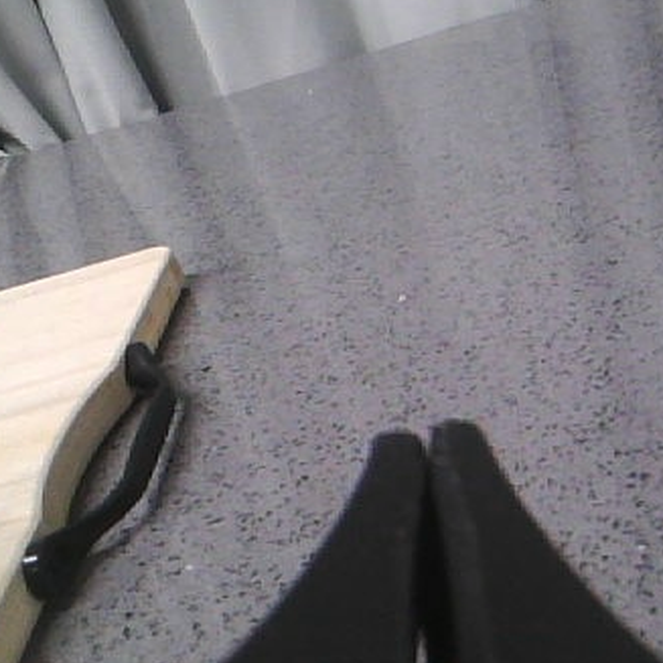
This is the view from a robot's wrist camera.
Q1. To close the horizontal gap between the black handle at x=55, y=556 and the gripper by moving only the gripper, should it be shifted right or left?
A1. left

Q2. Pushing the black handle at x=55, y=556 leftward: does that bring it nearer the image centre?
A2. no

